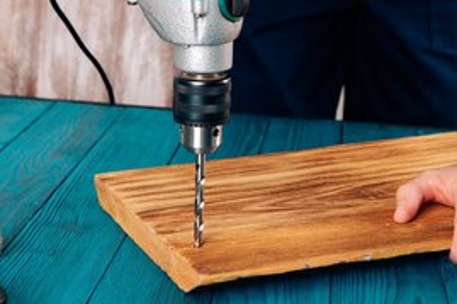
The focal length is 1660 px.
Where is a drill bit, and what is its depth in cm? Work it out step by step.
Position in the image: (199, 201)
Opposite edges: (197, 247), (201, 152)
Span in the image = sqrt((201 - 197)**2 + (247 - 152)**2) = 95 px
True span ~ 7.6 cm
Distance from the camera = focal length * true span / span in the image = 1660 * 7.6 / 95 = 132.8 cm
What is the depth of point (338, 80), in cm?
192.4
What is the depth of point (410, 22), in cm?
184.0
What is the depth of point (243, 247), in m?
1.334
